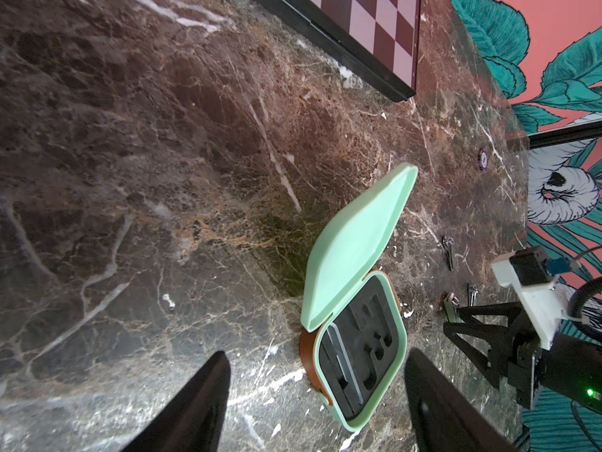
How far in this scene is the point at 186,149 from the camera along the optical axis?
0.16m

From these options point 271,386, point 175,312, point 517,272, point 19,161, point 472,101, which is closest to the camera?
point 19,161

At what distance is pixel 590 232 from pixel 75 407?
0.93 m

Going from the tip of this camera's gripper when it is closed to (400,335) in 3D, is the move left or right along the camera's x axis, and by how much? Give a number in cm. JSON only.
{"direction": "right", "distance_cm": 9.9}

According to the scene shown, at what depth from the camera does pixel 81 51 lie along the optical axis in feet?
0.43

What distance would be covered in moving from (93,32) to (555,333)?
42.8 cm

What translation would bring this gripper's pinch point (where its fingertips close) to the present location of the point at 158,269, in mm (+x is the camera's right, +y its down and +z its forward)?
(-88, -25, 56)

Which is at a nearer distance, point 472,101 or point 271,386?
point 271,386

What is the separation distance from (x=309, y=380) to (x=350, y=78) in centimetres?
26.3

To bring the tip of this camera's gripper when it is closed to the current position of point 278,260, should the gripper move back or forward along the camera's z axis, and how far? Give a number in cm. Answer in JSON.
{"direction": "forward", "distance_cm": 10.1}

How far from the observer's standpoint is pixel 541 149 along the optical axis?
0.68 metres

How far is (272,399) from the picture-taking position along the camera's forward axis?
194 millimetres

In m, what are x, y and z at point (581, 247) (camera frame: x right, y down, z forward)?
(0.691, 0.050, 0.583)

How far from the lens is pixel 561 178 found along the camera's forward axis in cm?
63.6

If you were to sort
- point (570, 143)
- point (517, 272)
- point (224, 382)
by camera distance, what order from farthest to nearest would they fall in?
point (570, 143), point (517, 272), point (224, 382)

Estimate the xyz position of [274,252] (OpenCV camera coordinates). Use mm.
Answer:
(-20, 19, 196)

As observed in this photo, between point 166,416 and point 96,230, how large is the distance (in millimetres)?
107

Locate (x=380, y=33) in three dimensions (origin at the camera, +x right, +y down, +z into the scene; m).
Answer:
(0.076, -0.169, 0.230)

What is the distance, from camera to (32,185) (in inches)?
4.86

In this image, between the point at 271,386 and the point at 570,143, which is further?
the point at 570,143

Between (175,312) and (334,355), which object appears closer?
(175,312)

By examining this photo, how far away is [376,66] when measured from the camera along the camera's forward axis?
0.23 meters

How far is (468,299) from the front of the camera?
1.334ft

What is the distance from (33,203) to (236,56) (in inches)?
5.51

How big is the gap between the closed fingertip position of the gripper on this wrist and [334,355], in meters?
0.13

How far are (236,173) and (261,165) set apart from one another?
0.068 ft

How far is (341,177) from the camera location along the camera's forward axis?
23.8 cm
